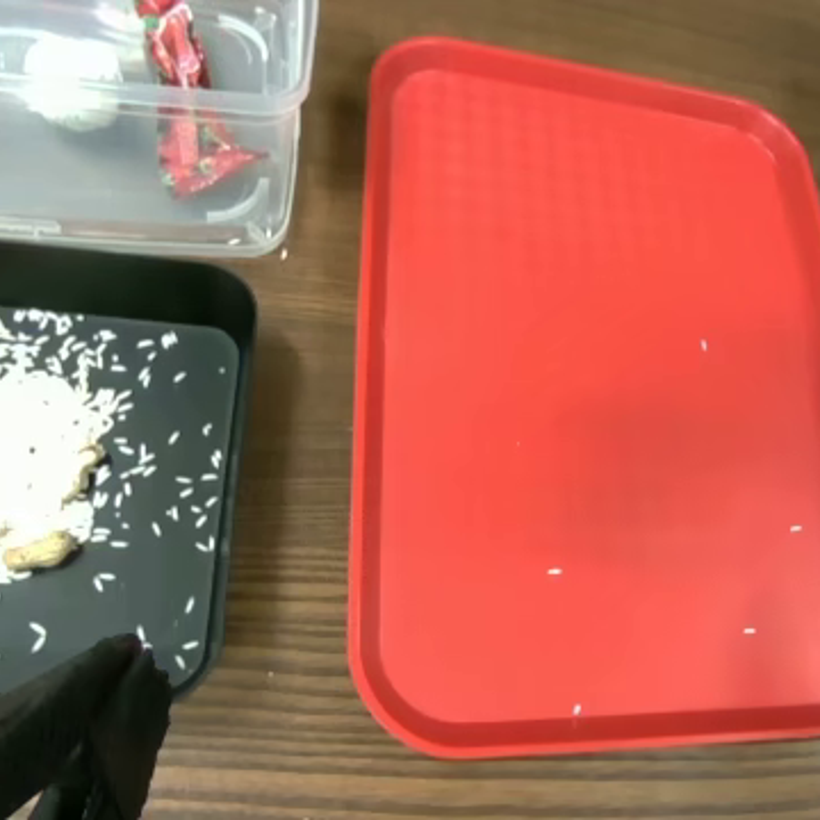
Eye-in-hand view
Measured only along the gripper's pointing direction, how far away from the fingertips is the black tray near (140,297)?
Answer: 10.0 inches
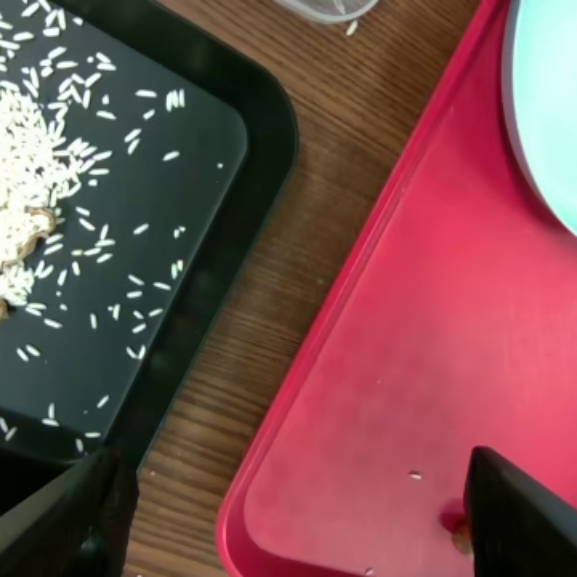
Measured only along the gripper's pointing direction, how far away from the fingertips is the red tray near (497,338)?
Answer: 6.0 inches
